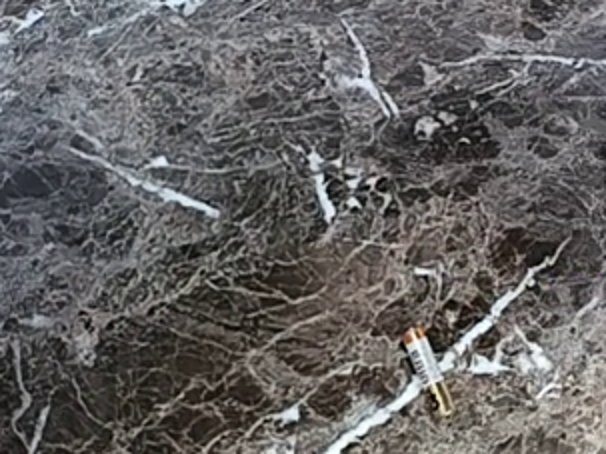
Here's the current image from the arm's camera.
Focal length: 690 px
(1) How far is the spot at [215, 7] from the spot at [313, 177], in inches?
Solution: It comes to 4.8 in.
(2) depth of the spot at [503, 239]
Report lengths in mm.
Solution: The depth is 348 mm.
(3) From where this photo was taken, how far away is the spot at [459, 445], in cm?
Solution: Roughly 30.3 cm.
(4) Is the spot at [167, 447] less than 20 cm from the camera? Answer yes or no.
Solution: no
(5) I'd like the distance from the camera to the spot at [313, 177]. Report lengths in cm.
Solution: Its depth is about 34.6 cm.
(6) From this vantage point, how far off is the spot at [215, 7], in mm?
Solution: I'd say 382 mm.
